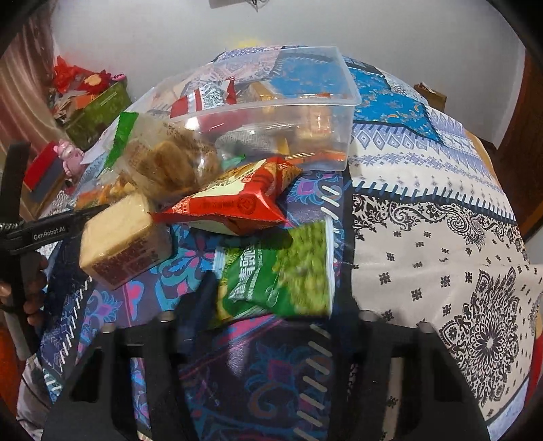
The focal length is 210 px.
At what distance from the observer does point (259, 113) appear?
0.129 meters

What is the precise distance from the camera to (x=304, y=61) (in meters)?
0.209

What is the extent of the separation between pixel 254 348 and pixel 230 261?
0.173 feet

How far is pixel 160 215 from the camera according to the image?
0.123 m

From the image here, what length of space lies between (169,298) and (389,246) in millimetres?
148

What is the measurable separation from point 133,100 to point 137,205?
179.5 cm

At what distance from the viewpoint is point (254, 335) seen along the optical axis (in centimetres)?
10.2

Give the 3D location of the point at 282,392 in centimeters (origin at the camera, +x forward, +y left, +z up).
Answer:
(8.1, -0.9, -8.4)

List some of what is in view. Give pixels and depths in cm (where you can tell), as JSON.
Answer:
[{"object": "clear bin", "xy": [271, 101]}, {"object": "red packet", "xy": [237, 200], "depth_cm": 10.7}, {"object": "green pea packet", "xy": [281, 271], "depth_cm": 10.2}]

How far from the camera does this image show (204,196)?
0.116 metres

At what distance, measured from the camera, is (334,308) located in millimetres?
82

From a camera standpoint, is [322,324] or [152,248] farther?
[152,248]

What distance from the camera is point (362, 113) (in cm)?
21.0

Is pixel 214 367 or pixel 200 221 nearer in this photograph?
pixel 214 367

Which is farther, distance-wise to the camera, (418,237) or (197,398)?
(418,237)

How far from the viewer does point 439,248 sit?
0.350ft

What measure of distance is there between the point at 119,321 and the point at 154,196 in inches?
3.92

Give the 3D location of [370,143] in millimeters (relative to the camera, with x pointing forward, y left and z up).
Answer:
(184, -108, 84)
